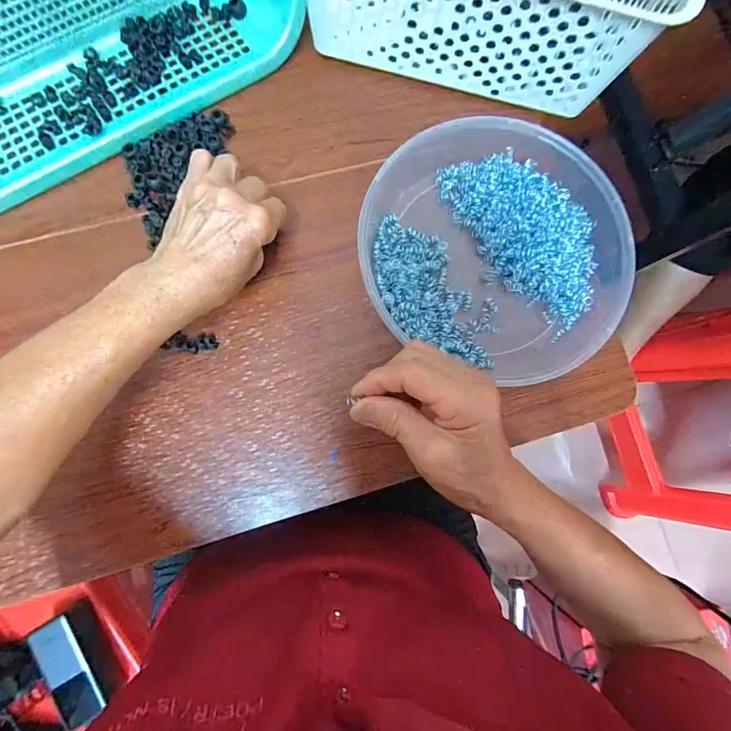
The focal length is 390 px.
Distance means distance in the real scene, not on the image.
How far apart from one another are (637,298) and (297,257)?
63.9 cm

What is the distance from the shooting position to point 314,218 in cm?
35.5

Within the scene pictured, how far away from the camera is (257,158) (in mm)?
357

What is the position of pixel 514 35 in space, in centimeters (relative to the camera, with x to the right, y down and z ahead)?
(12.2, -27.0, 31.4)

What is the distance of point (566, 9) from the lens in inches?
11.30

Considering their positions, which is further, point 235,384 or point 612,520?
point 612,520

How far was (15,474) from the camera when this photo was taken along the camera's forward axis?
209mm

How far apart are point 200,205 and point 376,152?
19.4 centimetres

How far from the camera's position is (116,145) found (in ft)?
1.11

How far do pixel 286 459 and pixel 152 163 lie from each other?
0.941 ft

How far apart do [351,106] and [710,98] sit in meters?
0.36

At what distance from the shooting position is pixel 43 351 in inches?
8.46

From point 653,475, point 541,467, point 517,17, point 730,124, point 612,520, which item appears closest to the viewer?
point 517,17

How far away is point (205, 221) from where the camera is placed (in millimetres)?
254

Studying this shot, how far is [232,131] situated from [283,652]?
414 mm

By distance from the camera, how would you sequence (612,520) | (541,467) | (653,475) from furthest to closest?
(541,467), (612,520), (653,475)

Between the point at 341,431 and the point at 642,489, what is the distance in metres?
0.74

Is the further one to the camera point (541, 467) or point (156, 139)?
point (541, 467)

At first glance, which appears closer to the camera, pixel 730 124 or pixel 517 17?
pixel 517 17

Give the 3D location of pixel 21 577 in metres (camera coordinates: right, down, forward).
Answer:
(-0.265, 0.163, 0.296)

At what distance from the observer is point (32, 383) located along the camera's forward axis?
21.0 centimetres

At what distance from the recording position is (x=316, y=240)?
0.35 m

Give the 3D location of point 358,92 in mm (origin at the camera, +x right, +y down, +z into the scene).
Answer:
(-7, -268, 376)
